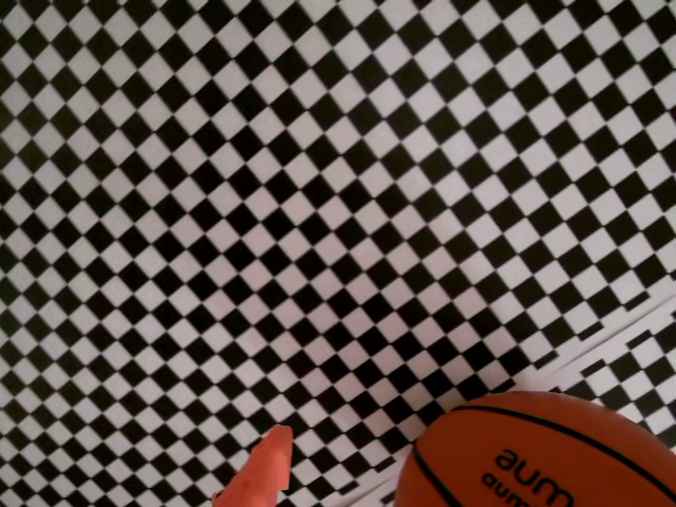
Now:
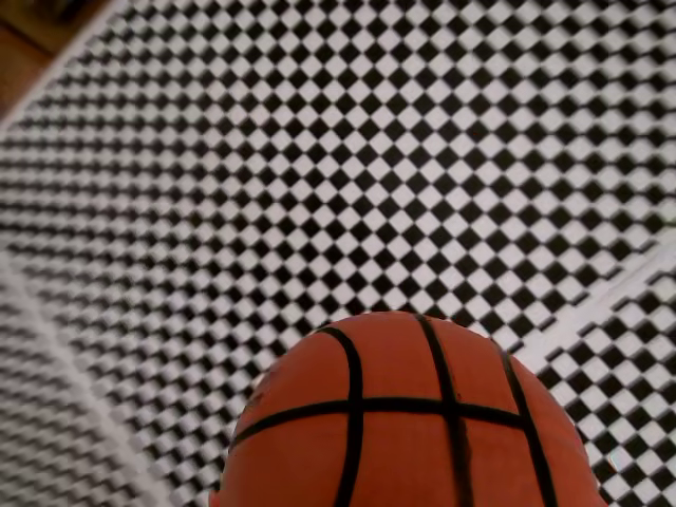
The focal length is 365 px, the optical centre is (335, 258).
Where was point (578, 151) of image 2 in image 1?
[613, 166]
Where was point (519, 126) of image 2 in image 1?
[539, 120]
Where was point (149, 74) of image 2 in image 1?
out of view
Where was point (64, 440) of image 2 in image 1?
out of view
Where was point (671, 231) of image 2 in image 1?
out of view
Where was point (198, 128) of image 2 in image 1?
[24, 82]
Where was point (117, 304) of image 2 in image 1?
out of view
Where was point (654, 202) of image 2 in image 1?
out of view
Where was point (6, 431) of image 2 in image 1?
out of view
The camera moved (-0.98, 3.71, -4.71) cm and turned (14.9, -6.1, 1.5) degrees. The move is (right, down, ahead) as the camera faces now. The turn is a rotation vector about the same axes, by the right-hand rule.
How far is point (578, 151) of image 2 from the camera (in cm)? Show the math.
In image 1: (613, 166)
Lens distortion: small
With the camera's turn undone = (613, 166) rotated by (-14.9, 6.1, -1.5) degrees = (667, 251)
Parallax in y = 251 - 151 = 100 px
Pixels from centre = 251 - 258 = -7 px
Depth = (focal length * move down - pixels from centre * move ahead) / parallax = (365 * 3.71 - (-7) * (-4.71)) / 100 = (1354.15 - 32.97) / 100 = 1321.18 / 100 = 13.2 cm
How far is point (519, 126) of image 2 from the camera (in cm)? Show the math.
In image 1: (539, 120)
Lens distortion: small
With the camera's turn undone = (539, 120) rotated by (-14.9, 6.1, -1.5) degrees = (575, 210)
Parallax in y = 210 - 126 = 84 px
Pixels from centre = 210 - 258 = -48 px
Depth = (focal length * move down - pixels from centre * move ahead) / parallax = (365 * 3.71 - (-48) * (-4.71)) / 84 = (1354.15 - 226.08) / 84 = 1128.07 / 84 = 13.4 cm
